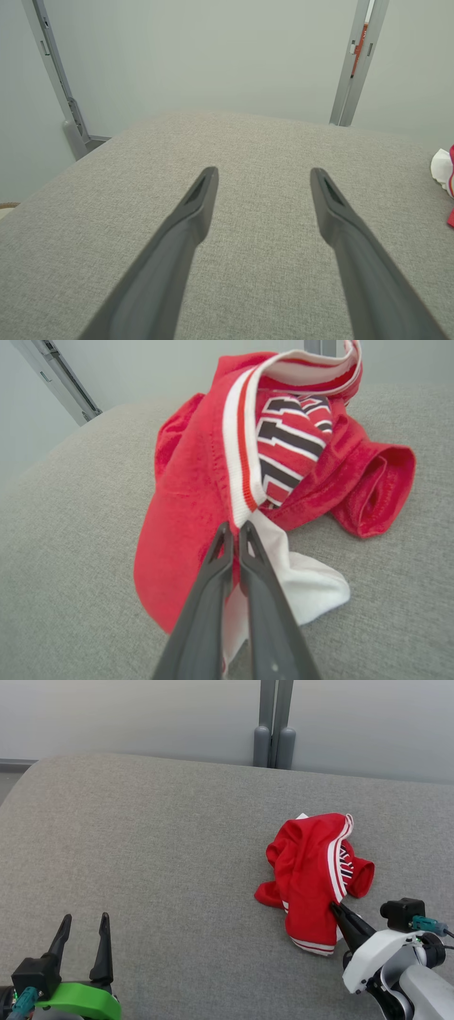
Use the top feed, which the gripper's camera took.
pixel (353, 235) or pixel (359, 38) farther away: Pixel (359, 38)
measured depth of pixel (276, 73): 0.71m
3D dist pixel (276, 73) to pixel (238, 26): 0.18m
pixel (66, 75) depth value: 0.90m
